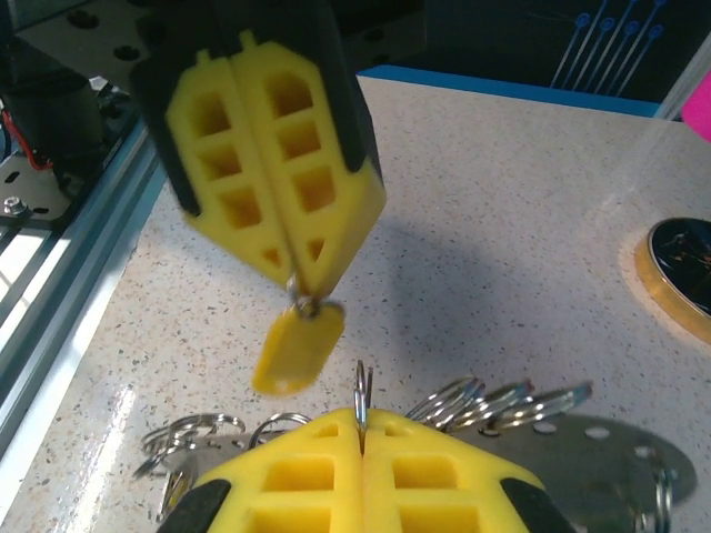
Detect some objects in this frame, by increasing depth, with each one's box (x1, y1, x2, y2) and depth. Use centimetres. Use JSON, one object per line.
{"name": "gray metal plate", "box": [18, 0, 150, 90], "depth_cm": 11.4}
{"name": "round gold-rimmed black disc", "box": [635, 218, 711, 344], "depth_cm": 37.4}

